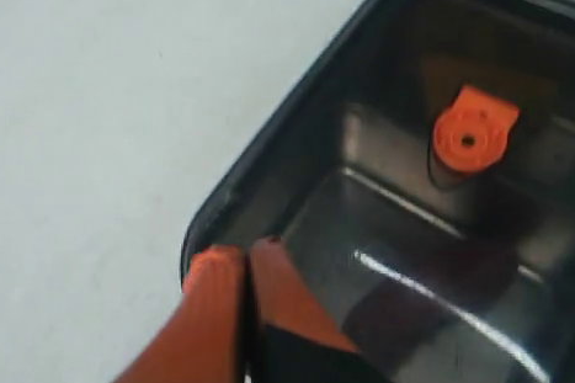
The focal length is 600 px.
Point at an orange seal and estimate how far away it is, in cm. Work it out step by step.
Location: (472, 129)
Opposite edges: (439, 118), (505, 147)
Size in the image = sqrt((505 - 439)**2 + (147 - 118)**2) = 72 px
True size ~ 3.0 cm
Distance from the camera = focal length * true size / size in the image = 600 * 3.0 / 72 = 25.0 cm
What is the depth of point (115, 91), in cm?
39.2
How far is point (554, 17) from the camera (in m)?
0.304
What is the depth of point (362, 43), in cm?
31.5
